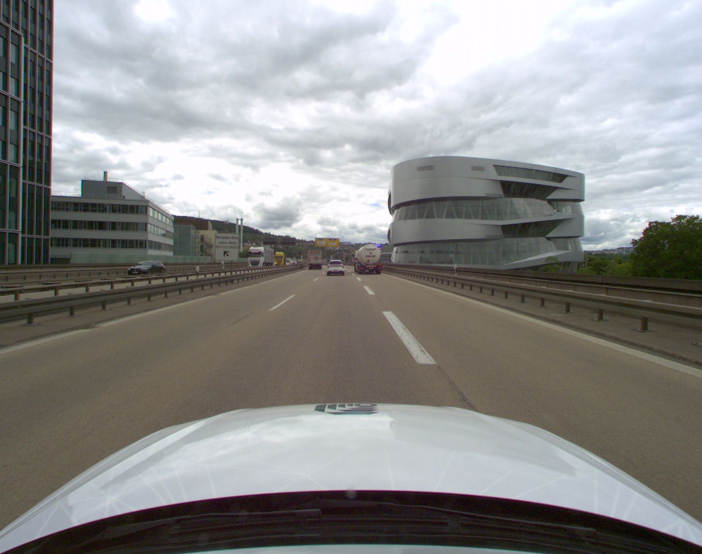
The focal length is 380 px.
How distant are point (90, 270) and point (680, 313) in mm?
37256

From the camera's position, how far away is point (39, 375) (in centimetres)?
528

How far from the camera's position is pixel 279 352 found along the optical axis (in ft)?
21.3

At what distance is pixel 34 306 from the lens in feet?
27.3

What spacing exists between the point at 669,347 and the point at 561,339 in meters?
1.54

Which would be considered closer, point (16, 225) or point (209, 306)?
point (209, 306)

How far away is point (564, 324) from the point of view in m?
9.01

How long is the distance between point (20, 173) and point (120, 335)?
188 feet

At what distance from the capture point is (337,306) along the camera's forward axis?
1282cm

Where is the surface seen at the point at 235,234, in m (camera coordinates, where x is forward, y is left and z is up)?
(25.06, 7.74, 2.81)

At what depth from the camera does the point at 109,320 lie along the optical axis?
10089 millimetres

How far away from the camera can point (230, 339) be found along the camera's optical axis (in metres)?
7.54

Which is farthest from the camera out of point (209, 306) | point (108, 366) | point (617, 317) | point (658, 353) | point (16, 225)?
point (16, 225)

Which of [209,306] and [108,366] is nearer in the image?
[108,366]

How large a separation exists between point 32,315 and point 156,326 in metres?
2.73

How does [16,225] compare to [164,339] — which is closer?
[164,339]

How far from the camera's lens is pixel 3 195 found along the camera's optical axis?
1807 inches

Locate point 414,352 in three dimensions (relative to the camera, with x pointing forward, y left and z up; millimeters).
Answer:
(6455, -1051, -1238)

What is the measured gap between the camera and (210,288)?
20.5 meters

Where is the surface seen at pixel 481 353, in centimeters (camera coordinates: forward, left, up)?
(638, -213, -123)

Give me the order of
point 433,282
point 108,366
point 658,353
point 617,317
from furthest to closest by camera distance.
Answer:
point 433,282 → point 617,317 → point 658,353 → point 108,366

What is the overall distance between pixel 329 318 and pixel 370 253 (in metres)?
31.8

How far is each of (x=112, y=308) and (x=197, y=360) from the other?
779 cm
